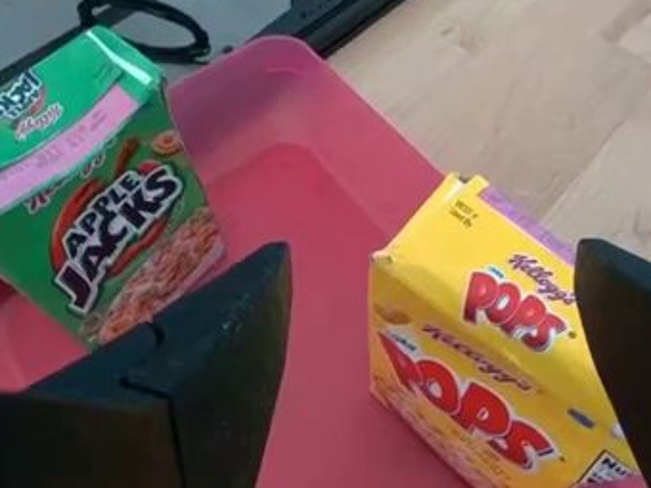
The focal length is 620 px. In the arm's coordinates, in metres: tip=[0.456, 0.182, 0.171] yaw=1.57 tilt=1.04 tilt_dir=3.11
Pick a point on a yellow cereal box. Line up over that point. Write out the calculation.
Yellow cereal box: pixel (485, 374)
Going straight down, the gripper lands at: (384, 482)
Offset right in the picture ≈ 0.023 m
Offset up in the picture ≈ 0.007 m
Picture right, in the arm's axes = (cos(yaw), sin(yaw)) = (cos(1.57), sin(1.57)) = (0.001, 1.000)
Picture up, in the arm's axes = (-sin(yaw), cos(yaw)) = (-1.000, 0.001)
Move = offset right * picture right + offset up * picture up = 0.023 * (0.001, 1.000) + 0.007 * (-1.000, 0.001) = (-0.007, 0.023) m
Goal = tip + move = (0.456, 0.182) + (-0.007, 0.023) = (0.449, 0.205) m
Distance to move = sqrt((-0.007)^2 + 0.023^2) = 0.024 m
Lined up already (within 0.02 m)? 0.024 >= 0.02, so no
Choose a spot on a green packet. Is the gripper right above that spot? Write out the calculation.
Green packet: pixel (50, 178)
Going straight down, the gripper lands at: (384, 482)
Offset right in the picture ≈ -0.106 m
Offset up in the picture ≈ 0.059 m
Picture right, in the arm's axes = (cos(yaw), sin(yaw)) = (cos(1.57), sin(1.57)) = (0.001, 1.000)
Picture up, in the arm's axes = (-sin(yaw), cos(yaw)) = (-1.000, 0.001)
Move = offset right * picture right + offset up * picture up = -0.106 * (0.001, 1.000) + 0.059 * (-1.000, 0.001) = (-0.059, -0.106) m
Goal = tip + move = (0.456, 0.182) + (-0.059, -0.106) = (0.397, 0.076) m
Distance to move = sqrt((-0.059)^2 + (-0.106)^2) = 0.121 m
Lined up (within 0.02 m)? 0.121 >= 0.02, so no
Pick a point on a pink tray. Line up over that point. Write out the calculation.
Pink tray: pixel (318, 182)
Going straight down, the gripper lands at: (384, 482)
Offset right in the picture ≈ -0.032 m
Offset up in the picture ≈ 0.138 m
Picture right, in the arm's axes = (cos(yaw), sin(yaw)) = (cos(1.57), sin(1.57)) = (0.001, 1.000)
Picture up, in the arm's axes = (-sin(yaw), cos(yaw)) = (-1.000, 0.001)
Move = offset right * picture right + offset up * picture up = -0.032 * (0.001, 1.000) + 0.138 * (-1.000, 0.001) = (-0.138, -0.032) m
Goal = tip + move = (0.456, 0.182) + (-0.138, -0.032) = (0.318, 0.150) m
Distance to move = sqrt((-0.138)^2 + (-0.032)^2) = 0.142 m
Lined up already (within 0.02 m)? 0.142 >= 0.02, so no
